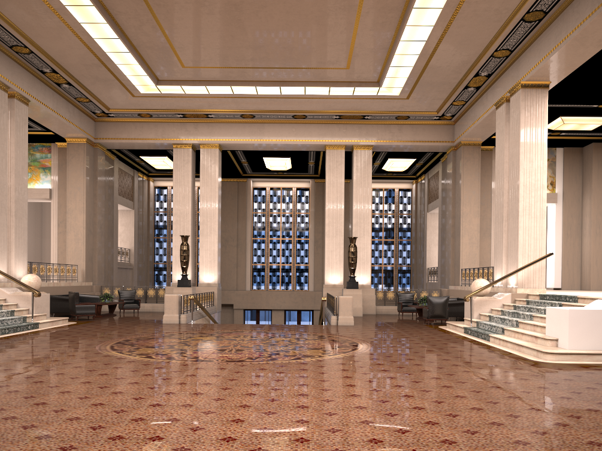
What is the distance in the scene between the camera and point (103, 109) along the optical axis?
19.3 m

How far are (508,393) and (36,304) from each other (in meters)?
12.0

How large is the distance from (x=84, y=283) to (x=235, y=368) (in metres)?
13.8

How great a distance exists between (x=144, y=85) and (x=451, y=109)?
10.3m

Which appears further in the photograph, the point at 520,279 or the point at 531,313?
the point at 520,279

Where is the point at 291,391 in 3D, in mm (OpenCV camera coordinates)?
(-107, 1846, 5712)

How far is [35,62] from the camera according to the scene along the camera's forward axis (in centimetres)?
1530

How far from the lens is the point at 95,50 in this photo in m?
14.7

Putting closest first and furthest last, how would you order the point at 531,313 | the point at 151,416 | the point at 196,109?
the point at 151,416
the point at 531,313
the point at 196,109

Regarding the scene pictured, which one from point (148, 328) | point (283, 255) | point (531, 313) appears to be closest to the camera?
point (531, 313)

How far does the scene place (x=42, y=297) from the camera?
1385cm

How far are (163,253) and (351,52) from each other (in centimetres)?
1626

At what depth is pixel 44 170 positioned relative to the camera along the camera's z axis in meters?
20.4

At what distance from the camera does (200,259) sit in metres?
20.0

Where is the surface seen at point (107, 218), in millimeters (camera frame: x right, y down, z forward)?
(-7805, -284, 21483)

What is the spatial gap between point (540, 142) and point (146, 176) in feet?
62.2

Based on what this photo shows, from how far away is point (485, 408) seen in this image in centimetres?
502

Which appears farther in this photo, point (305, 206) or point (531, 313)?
point (305, 206)

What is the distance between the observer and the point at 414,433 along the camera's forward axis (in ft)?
13.6

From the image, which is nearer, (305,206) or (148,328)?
(148,328)

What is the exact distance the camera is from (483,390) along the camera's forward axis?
231 inches

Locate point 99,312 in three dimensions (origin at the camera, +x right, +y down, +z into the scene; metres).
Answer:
(-6.34, 2.73, 16.37)

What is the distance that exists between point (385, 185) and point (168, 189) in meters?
11.2
